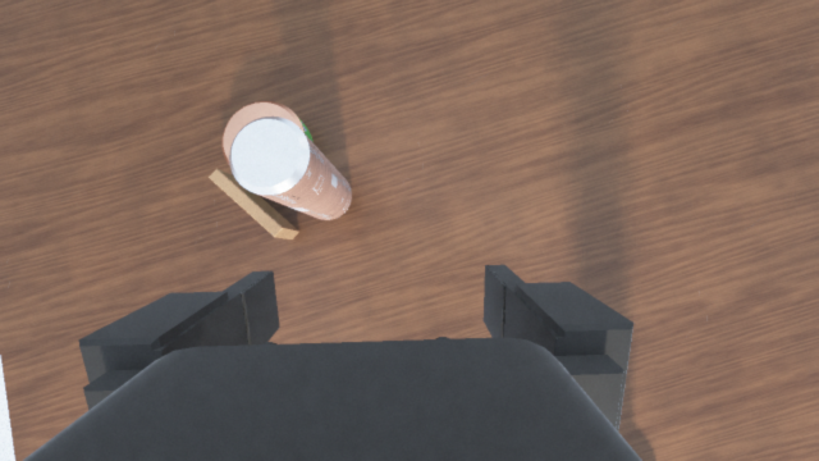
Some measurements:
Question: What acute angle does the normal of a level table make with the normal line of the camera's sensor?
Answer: 5 degrees

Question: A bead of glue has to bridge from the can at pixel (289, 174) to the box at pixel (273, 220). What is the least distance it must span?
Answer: 23 mm

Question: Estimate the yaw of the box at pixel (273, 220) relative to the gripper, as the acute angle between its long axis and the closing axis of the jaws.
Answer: 42 degrees

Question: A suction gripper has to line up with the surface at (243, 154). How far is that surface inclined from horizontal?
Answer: 0 degrees

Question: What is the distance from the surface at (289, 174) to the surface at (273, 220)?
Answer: 111 mm

